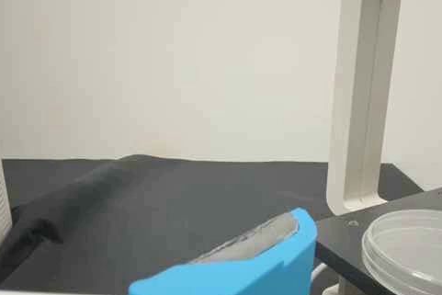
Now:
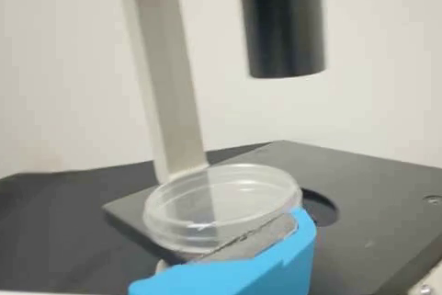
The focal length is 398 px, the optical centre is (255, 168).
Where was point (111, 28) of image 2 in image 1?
[247, 31]
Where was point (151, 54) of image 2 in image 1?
[357, 81]
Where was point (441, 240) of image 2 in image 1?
out of view
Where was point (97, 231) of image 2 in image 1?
[213, 226]
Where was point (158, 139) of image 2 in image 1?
[342, 164]
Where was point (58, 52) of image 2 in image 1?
[194, 49]
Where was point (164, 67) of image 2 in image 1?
[365, 94]
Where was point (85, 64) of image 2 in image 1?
[216, 63]
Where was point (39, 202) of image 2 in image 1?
[158, 187]
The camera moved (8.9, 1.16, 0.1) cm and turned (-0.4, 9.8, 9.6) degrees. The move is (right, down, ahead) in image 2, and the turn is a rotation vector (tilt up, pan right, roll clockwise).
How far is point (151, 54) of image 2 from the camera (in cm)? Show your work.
In image 1: (357, 81)
Lens distortion: small
Without the rotation = (357, 81) rotated by (0.4, -9.8, -9.6) degrees = (272, 70)
Disparity in x = 272 - 151 = 121 px
Pixels from centre = 272 - 255 = 17 px
Depth = (focal length × move right - pixels from centre × move ahead) / disparity = (398 × 8.9 - 17 × 0.1) / 121 = (3542.2 - 1.7) / 121 = 3540.5 / 121 = 29.3 cm
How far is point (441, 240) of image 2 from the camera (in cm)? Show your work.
In image 1: out of view, so can't triangulate
Depth ≈ 18.5 cm
